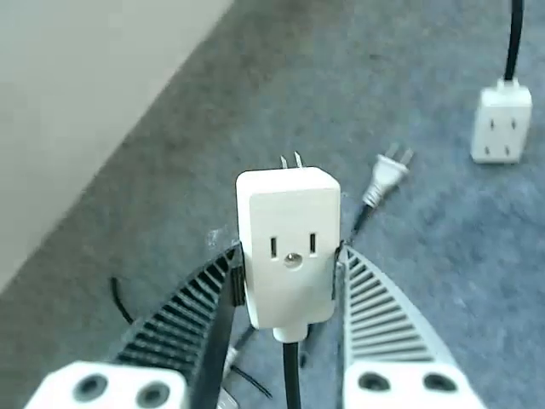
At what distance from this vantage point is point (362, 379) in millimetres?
74

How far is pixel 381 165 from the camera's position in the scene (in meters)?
0.305

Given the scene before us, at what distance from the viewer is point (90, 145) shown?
406 mm

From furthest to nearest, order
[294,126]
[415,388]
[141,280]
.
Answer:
[141,280]
[294,126]
[415,388]

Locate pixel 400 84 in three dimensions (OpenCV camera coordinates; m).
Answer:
(0.103, -0.096, 0.311)

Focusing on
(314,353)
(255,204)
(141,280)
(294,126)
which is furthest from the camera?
(141,280)

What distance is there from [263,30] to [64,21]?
17.2 cm

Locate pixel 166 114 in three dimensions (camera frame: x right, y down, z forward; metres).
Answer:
(-0.111, -0.094, 0.403)

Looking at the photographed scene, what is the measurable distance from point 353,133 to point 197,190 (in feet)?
0.513

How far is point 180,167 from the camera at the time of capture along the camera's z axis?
15.20 inches

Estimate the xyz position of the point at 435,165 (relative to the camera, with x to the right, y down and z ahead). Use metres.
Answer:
(0.123, -0.029, 0.292)

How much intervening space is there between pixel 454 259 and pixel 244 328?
0.583 ft

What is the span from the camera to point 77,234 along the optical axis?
42.8 centimetres

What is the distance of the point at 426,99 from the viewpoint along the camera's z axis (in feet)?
0.990

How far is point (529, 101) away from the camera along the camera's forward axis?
0.253 meters

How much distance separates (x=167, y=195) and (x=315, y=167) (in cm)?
15.6

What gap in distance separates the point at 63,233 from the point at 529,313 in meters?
0.448

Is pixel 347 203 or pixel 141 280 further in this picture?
pixel 141 280

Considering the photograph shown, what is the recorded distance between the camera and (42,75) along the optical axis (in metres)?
0.331

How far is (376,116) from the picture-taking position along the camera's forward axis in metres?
0.315

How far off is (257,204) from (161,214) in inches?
11.32

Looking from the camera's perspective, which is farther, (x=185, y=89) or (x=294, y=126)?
(x=185, y=89)

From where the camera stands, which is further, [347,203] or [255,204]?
[347,203]
